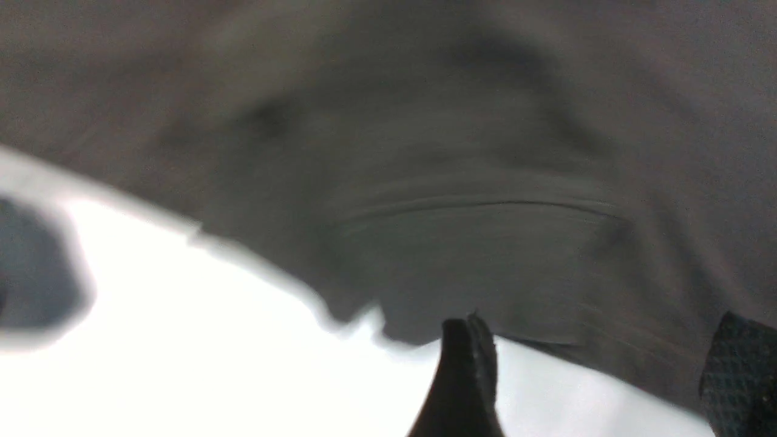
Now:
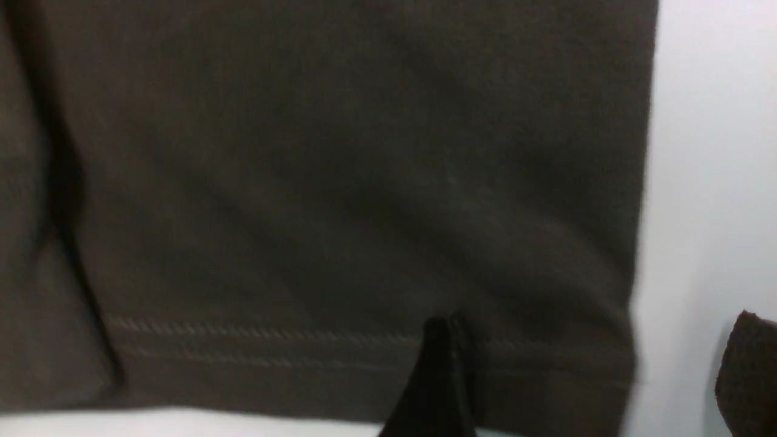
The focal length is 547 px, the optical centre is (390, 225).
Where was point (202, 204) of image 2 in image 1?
[670, 251]
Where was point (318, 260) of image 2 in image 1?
[727, 312]
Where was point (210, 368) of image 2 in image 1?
[619, 347]
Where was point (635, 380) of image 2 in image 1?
out of view
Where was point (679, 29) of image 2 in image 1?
out of view
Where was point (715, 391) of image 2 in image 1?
on the gripper
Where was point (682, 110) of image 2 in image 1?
out of view
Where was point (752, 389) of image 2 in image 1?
on the gripper
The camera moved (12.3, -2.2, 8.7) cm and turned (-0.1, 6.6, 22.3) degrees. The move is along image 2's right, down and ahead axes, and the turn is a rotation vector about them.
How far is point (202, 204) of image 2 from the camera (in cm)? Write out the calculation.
Match in image 1: (670, 251)
Lens distortion: small
With the camera's turn undone = (670, 251) rotated by (0.1, -6.6, -22.3) degrees = (585, 158)
Parallax in x = 585 − 202 = 383 px
Pixels from centre = 585 − 390 = 195 px
Depth = (focal length × move right − pixels from centre × move ahead) / parallax = (547 × 12.3 − 195 × 8.7) / 383 = (6728.1 − 1696.5) / 383 = 5031.6 / 383 = 13.1 cm
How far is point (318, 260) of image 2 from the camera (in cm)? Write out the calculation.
Match in image 1: (727, 312)
Lens distortion: small
With the camera's turn undone = (727, 312) rotated by (0.1, -6.6, -22.3) degrees = (654, 191)
Parallax in x = 654 − 318 = 336 px
Pixels from centre = 654 − 390 = 264 px
Depth = (focal length × move right − pixels from centre × move ahead) / parallax = (547 × 12.3 − 264 × 8.7) / 336 = (6728.1 − 2296.8) / 336 = 4431.3 / 336 = 13.2 cm
